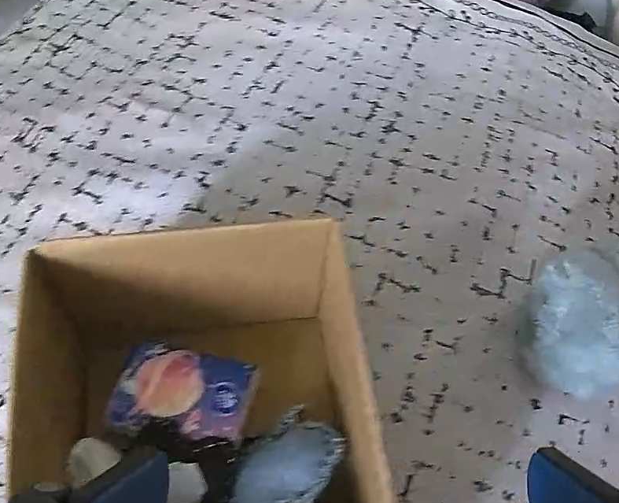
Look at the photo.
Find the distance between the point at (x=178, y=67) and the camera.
470 mm
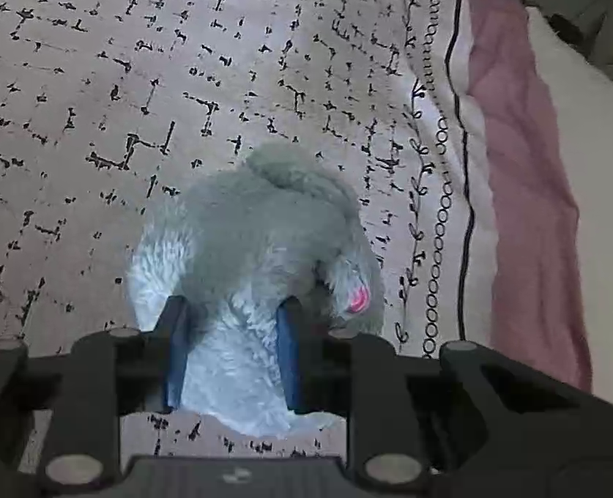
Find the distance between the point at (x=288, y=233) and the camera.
159 mm
